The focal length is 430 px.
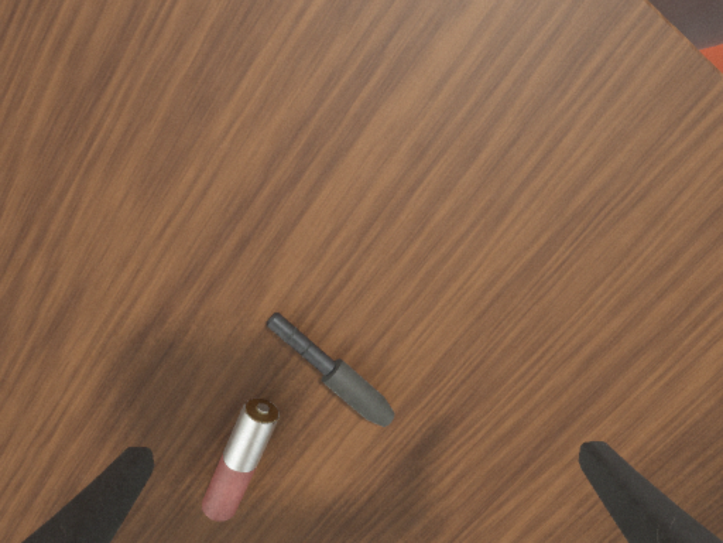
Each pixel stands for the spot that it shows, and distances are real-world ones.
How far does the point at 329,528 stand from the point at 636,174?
18.5 cm

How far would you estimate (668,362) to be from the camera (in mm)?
165

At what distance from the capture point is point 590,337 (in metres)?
0.16

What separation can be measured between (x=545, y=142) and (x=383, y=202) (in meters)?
0.06

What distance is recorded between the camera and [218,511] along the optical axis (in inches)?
6.61

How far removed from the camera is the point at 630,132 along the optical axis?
0.14 m

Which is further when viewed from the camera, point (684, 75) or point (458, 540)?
point (458, 540)

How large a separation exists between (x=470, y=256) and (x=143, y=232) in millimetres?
115

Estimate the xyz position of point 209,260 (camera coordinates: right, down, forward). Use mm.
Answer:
(-54, -4, 153)

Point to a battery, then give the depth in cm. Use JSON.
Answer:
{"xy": [240, 458], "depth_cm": 16.1}

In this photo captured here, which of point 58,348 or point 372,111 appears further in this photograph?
point 58,348

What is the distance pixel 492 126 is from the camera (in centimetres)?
14.0

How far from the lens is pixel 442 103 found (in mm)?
138

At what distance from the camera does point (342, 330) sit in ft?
0.53

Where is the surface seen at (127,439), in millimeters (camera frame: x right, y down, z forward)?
(-95, 68, 175)

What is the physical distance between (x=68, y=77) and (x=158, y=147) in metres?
0.03

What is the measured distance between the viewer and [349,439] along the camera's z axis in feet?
0.57

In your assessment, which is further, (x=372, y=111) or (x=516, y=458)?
(x=516, y=458)

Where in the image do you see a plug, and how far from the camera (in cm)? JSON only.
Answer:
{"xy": [336, 374], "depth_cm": 15.5}
